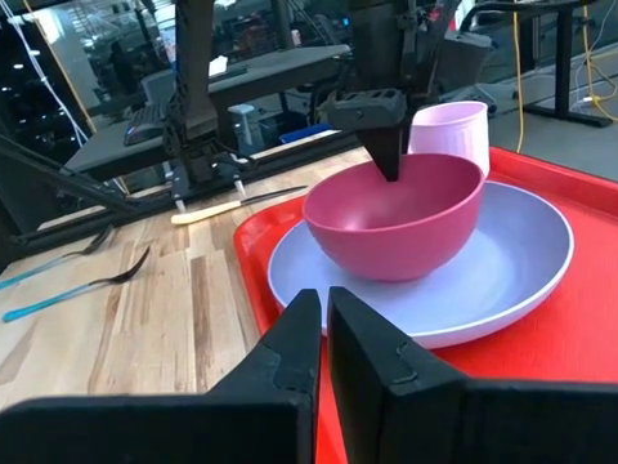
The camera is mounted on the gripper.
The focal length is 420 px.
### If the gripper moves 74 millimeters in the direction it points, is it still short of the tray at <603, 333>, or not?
yes

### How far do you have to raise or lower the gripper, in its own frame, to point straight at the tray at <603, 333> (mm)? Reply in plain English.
The vertical component of the tray at <603, 333>'s offset from the gripper axis, in the wrist image, is 101 millimeters down.

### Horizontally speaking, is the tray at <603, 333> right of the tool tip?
yes

